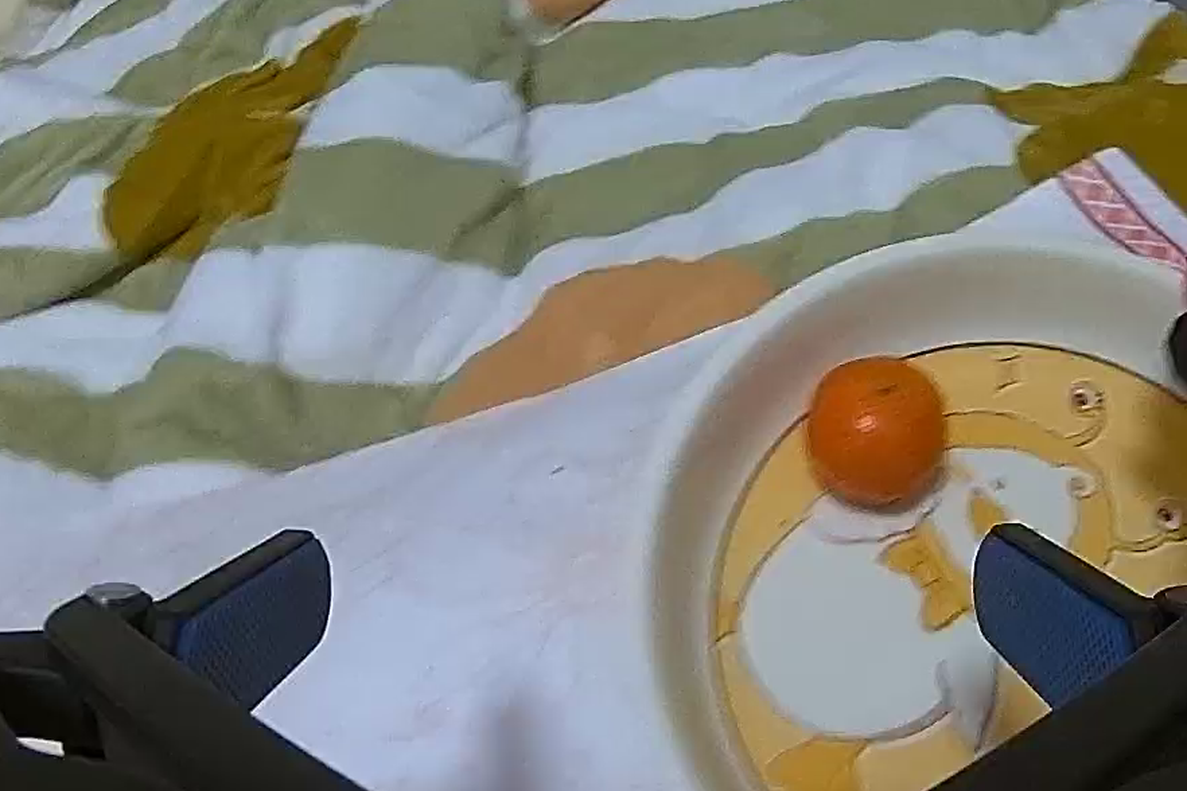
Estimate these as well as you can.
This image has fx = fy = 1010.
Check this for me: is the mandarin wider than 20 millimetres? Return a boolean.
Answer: True
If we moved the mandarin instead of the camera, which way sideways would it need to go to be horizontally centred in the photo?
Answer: Left
